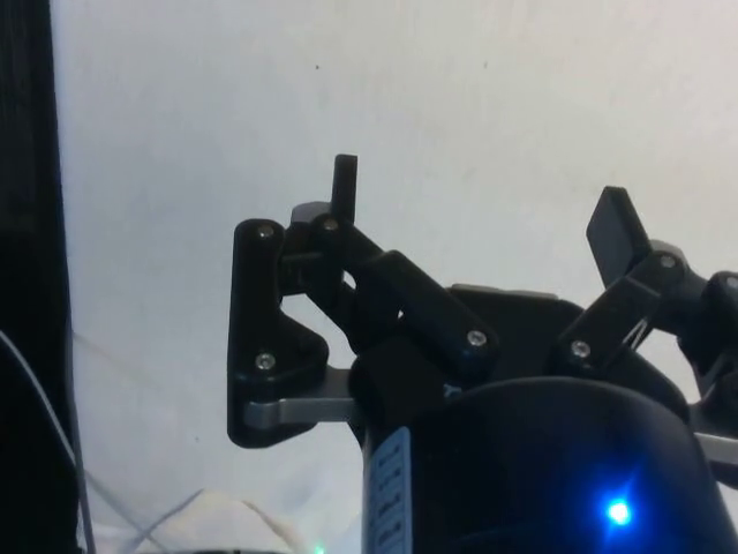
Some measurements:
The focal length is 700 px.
What's the distance to the bare white cloth at (462, 81) from the camera position (inches)? Round it. Write numbers in words.
nineteen inches
What depth would a depth sensor at the camera report for the surface at (241, 68) (inches)? Round it. Write numbers in words.
nineteen inches
distance from the bare white cloth at (462, 81) to the surface at (119, 321) (inches)? Round it. Write numbers in words.
fourteen inches
Say the depth of the surface at (173, 224). (Unit: inches) Round it. Write numbers in words.
twenty-two inches
Judging from the image, how far is the surface at (241, 68) from the surface at (173, 224) (inches)? Round it. Write numbers in words.
six inches
